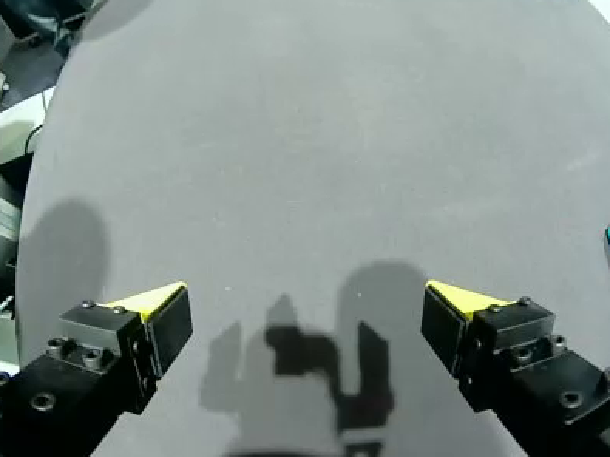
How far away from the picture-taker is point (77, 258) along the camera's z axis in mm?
260

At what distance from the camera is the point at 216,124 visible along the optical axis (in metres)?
0.294

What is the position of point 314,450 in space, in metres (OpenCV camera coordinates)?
(0.006, 0.168, 0.204)

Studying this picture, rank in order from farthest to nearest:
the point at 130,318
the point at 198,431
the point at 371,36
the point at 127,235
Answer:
the point at 371,36 > the point at 127,235 > the point at 198,431 > the point at 130,318

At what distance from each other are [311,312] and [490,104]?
265mm

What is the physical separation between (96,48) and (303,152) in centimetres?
36.9

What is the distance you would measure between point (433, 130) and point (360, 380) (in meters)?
0.222

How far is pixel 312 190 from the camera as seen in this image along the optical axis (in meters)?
0.266

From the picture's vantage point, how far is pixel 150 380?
8.0cm

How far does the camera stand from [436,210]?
9.95 inches

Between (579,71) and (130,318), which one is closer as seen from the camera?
(130,318)

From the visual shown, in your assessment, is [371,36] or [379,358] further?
[371,36]

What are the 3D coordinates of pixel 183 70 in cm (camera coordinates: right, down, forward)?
(-14.1, -17.5, 32.2)

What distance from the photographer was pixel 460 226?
24.7 cm

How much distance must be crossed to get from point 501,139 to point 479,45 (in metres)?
0.139

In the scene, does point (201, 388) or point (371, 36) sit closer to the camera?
point (201, 388)

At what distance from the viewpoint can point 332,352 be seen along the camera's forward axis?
0.227 metres

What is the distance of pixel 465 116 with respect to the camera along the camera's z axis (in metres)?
0.277

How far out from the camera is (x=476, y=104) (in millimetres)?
281

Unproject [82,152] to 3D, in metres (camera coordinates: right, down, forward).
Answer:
(-0.249, -0.074, 0.298)

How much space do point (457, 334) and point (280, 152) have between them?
0.743 ft

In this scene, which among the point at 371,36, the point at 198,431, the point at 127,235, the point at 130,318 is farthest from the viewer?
the point at 371,36

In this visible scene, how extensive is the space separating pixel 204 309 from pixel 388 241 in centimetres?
15.1
